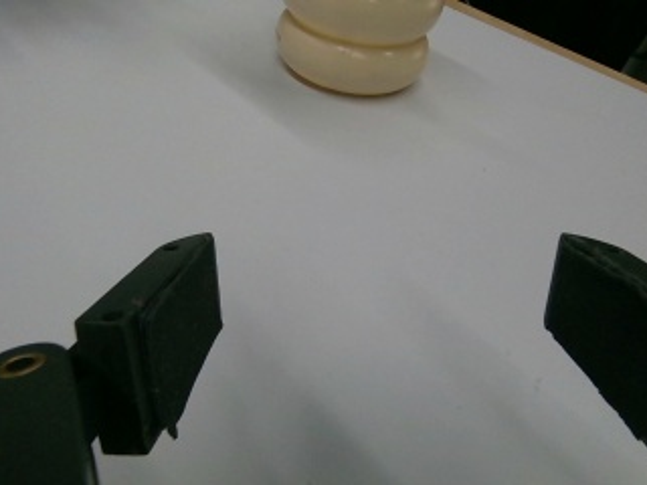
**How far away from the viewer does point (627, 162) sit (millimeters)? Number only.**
268

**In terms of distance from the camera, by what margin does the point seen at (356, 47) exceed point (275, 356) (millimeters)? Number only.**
106

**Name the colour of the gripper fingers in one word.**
Black

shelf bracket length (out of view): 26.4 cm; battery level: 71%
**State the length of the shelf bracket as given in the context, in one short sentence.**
The shelf bracket is 26.4 cm long.

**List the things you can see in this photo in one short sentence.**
A rounded cream object and two dark gripper fingers are visible over a white tabletop.

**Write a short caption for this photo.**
Open gripper above a white table

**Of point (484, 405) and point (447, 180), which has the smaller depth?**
point (484, 405)

